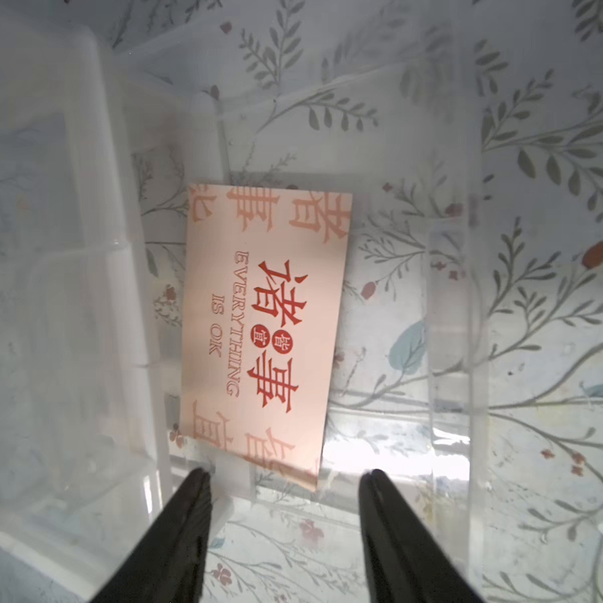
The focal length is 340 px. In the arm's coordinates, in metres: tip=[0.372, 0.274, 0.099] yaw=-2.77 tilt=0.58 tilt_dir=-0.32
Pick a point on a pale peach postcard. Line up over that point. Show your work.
Pale peach postcard: at (266, 237)
Spot straight below the gripper: (367, 387)
Error right in the picture ~ -0.053 m
Error up in the picture ~ 0.070 m
Picture right, in the arm's axes = (cos(yaw), sin(yaw)) = (cos(-2.77), sin(-2.77)) = (-0.932, -0.363)
Picture up, in the arm's axes = (-sin(yaw), cos(yaw)) = (0.363, -0.932)
Move = error right * picture right + error up * picture up = -0.053 * (-0.932, -0.363) + 0.070 * (0.363, -0.932) = (0.075, -0.046) m
New position = tip + move = (0.372, 0.274) + (0.075, -0.046) = (0.447, 0.228) m
Distance to move = sqrt(0.075**2 + (-0.046)**2) = 0.088 m
Already lined up (within 0.02 m)? 0.088 >= 0.02, so no
